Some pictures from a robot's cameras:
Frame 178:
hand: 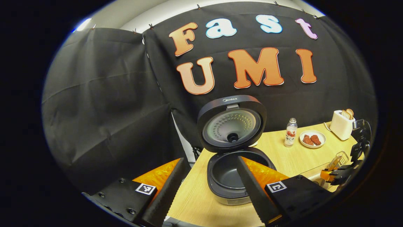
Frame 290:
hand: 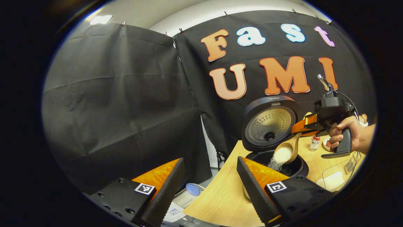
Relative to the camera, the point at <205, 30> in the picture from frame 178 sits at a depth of 66.5 centimeters.
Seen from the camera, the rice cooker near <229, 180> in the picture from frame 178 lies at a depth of 42.0 centimeters.
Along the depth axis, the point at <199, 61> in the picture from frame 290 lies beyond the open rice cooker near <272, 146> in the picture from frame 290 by 62.1 centimeters.
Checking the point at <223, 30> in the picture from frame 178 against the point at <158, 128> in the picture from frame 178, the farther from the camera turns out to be the point at <158, 128> in the picture from frame 178.
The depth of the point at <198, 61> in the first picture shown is 80.1 centimeters.
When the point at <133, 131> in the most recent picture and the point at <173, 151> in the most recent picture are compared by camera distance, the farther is the point at <173, 151> in the most recent picture.
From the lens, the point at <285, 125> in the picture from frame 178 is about 70.5 centimeters away.
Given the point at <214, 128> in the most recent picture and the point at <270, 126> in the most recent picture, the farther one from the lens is the point at <214, 128> in the most recent picture.
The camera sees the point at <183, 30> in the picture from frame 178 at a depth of 73.0 centimeters.
